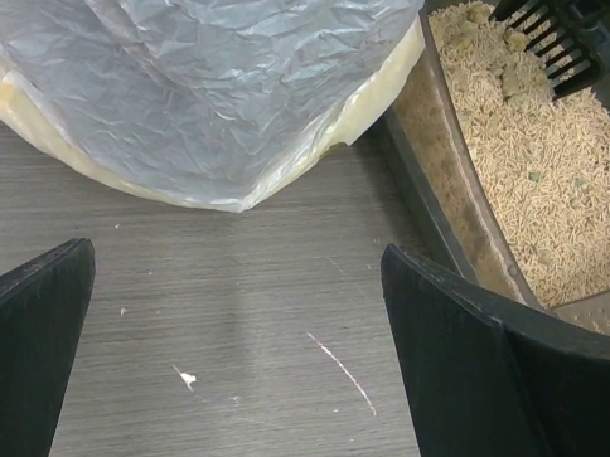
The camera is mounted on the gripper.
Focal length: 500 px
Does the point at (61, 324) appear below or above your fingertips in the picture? Below
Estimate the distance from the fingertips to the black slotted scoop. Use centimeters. 35.2 cm
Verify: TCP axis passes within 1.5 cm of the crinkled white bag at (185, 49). No
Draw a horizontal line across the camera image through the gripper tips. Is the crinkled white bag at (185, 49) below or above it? Above
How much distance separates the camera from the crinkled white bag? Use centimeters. 16.3 cm
